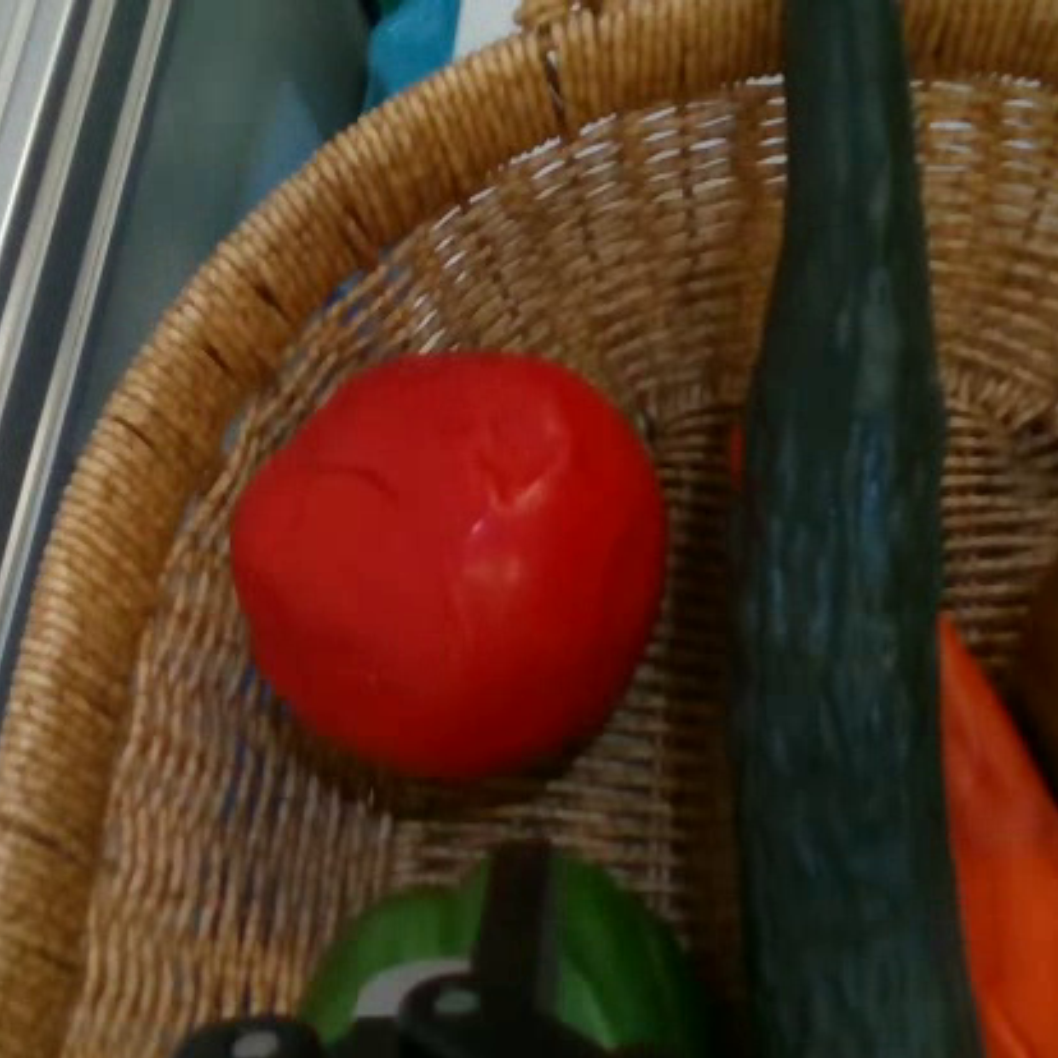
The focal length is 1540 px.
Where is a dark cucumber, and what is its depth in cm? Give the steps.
Position in the image: (867, 1023)
Endpoints: (737, 572), (939, 558)
Size in pixels = sqrt((939 - 737)^2 + (572 - 558)^2) = 202 px
Real size ≈ 3.1 cm
Distance = focal length * real size / size in pixels = 1540 * 3.1 / 202 = 23.6 cm
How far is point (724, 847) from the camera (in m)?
0.296
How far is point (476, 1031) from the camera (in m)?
0.122
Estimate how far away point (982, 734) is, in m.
0.260
